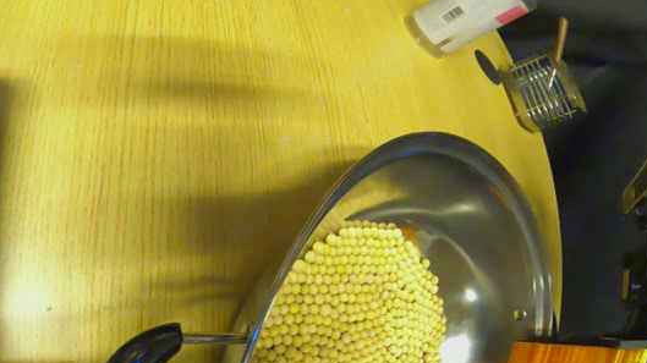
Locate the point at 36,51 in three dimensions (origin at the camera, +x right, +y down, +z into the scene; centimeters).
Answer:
(-14.1, -8.7, 15.7)

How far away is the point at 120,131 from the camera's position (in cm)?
17.1

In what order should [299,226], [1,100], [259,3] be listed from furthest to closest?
1. [259,3]
2. [299,226]
3. [1,100]

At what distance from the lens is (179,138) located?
0.616 ft

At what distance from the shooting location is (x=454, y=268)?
25.7 centimetres

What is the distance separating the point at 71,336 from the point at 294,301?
0.357ft

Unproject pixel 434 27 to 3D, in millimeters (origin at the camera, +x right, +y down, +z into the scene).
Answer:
(122, -163, 341)

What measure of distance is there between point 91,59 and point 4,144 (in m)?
0.072

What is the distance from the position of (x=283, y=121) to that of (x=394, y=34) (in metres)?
0.193

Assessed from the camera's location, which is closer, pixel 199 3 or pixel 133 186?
pixel 133 186

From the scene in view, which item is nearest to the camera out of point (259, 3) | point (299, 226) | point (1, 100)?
point (1, 100)

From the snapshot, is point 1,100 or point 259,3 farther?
point 259,3

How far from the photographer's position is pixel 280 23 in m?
0.263

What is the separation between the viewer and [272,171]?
213 millimetres

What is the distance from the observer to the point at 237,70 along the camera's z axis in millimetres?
225

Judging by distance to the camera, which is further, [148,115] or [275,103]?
[275,103]

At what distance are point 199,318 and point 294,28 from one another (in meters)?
0.228

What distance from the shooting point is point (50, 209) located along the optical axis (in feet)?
0.461

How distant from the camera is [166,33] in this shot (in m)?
0.206

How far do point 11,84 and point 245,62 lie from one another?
137 mm

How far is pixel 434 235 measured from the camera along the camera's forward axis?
9.94 inches

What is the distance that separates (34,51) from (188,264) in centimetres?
15.4

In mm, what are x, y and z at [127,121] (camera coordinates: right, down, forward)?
(-94, -36, 175)
